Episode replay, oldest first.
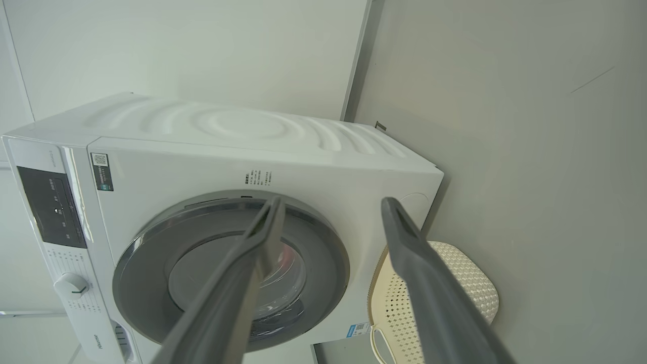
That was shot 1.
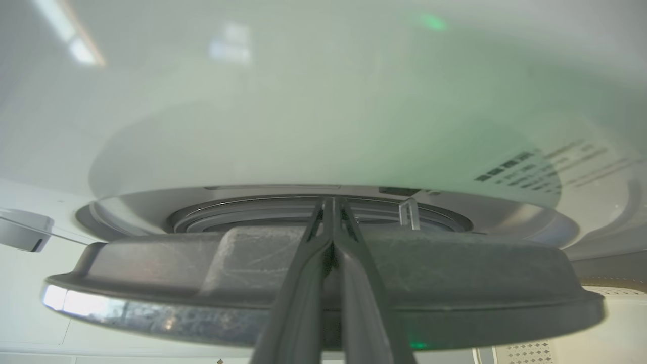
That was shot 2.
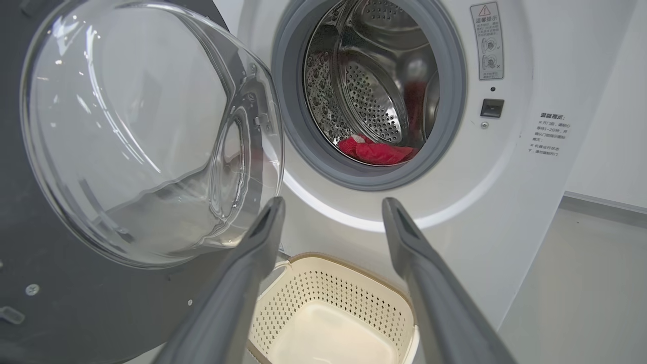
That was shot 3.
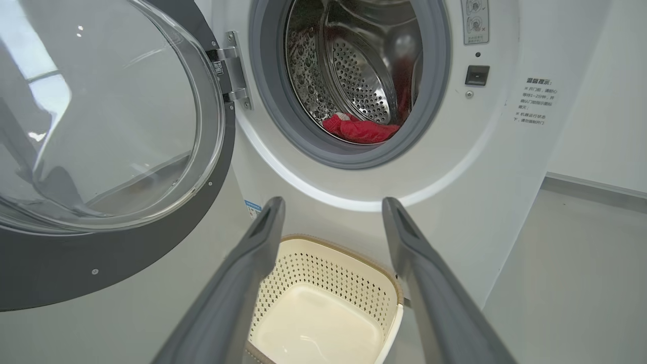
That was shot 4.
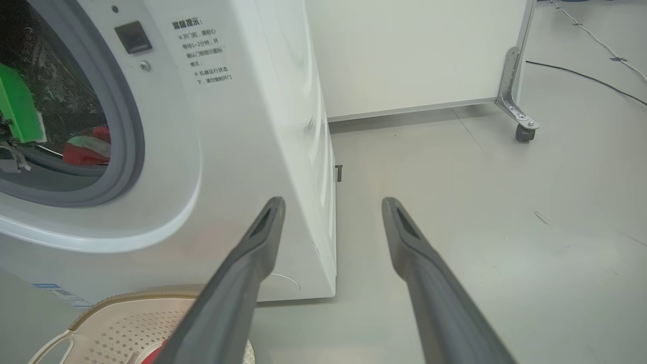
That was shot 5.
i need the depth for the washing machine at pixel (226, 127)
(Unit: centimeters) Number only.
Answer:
22.5
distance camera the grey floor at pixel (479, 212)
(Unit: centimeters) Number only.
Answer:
57.2
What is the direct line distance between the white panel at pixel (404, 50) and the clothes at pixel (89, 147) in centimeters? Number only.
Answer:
74.6
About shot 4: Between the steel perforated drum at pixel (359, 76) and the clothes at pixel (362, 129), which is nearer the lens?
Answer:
clothes
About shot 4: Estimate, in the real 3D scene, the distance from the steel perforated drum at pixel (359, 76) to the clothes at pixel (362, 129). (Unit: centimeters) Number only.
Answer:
33.2
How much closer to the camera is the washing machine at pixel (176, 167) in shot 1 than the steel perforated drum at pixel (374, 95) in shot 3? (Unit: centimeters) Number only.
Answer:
31.5
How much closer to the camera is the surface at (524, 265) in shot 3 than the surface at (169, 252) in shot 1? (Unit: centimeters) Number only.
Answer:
10.4
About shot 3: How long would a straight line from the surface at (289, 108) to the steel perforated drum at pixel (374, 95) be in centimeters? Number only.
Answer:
35.8
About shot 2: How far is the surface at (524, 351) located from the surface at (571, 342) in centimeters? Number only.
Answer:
7.0
